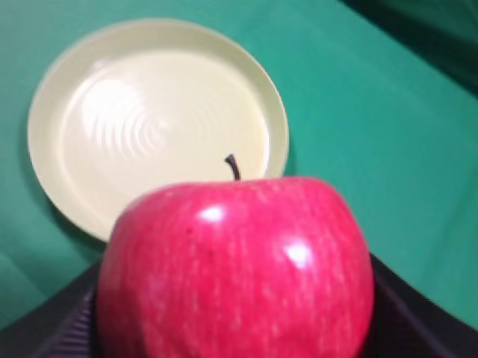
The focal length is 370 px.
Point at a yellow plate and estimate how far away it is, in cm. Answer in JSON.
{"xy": [149, 127], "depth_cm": 28.4}
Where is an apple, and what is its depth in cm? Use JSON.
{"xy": [237, 268], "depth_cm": 7.1}
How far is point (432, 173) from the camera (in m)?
0.306
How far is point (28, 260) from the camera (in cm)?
23.5
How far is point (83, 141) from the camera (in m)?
0.270
